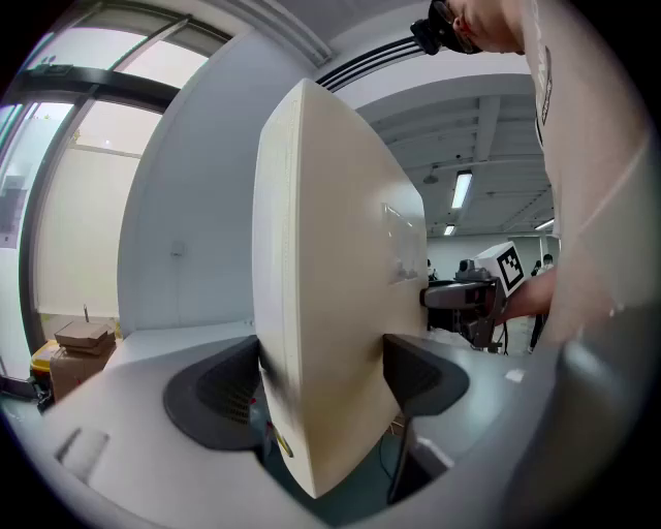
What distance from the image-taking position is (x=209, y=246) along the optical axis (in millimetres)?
916

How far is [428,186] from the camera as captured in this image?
2456mm

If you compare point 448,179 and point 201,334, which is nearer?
point 201,334

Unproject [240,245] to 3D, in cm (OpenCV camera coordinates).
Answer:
(-69.7, -13.2, 110.5)

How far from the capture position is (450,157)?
162.0 cm

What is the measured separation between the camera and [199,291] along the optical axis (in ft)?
2.79

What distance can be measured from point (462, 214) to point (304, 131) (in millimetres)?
4874

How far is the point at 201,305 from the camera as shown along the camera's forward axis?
852 mm

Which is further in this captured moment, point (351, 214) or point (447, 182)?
point (447, 182)

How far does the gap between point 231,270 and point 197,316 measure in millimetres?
405

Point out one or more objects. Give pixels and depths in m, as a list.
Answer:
- box (331, 279): 0.065 m

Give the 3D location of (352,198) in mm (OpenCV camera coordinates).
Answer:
(12, -34, 78)

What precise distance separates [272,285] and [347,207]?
5.2 centimetres

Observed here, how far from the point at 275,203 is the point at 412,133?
223.3 centimetres

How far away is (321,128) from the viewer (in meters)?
0.06

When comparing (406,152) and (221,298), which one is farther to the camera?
(406,152)

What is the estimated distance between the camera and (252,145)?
1.15 metres

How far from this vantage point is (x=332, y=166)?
6.8 cm
